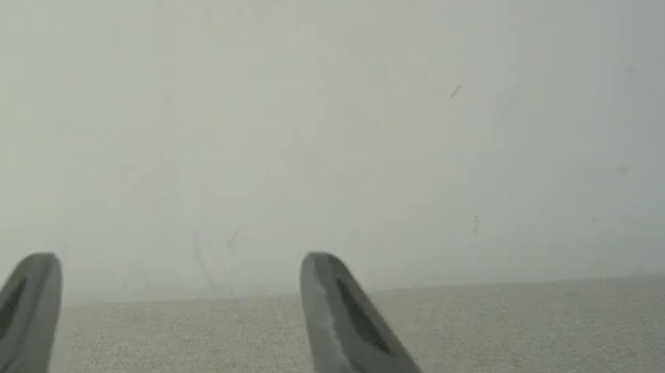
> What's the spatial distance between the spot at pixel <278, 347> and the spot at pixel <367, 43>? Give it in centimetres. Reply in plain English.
Straight-line distance, the spot at pixel <278, 347> to the spot at pixel <367, 43>: 26.5 cm.
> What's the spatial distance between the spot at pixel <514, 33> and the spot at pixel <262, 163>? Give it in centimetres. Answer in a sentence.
The 3D distance between the spot at pixel <514, 33> and the spot at pixel <262, 163> comes to 23.3 cm.
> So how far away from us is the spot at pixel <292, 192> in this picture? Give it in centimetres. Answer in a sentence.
Looking through the camera, the spot at pixel <292, 192> is about 56.2 cm away.
